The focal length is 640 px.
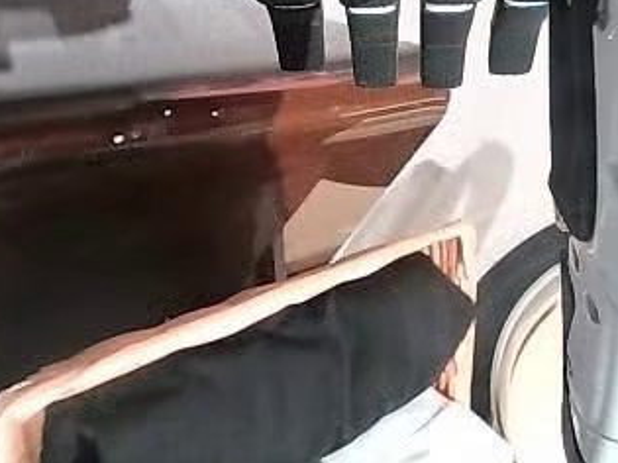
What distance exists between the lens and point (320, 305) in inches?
13.93

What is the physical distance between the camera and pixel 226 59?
2.159ft

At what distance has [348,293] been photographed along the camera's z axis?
1.185ft

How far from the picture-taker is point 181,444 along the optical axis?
0.328 meters

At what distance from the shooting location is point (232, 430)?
1.104ft

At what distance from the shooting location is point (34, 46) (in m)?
0.580

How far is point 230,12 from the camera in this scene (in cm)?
64.9

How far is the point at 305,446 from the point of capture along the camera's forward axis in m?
0.356

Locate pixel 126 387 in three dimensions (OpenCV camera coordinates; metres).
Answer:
(-0.079, 0.068, 0.320)

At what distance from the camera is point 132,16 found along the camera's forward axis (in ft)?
1.997
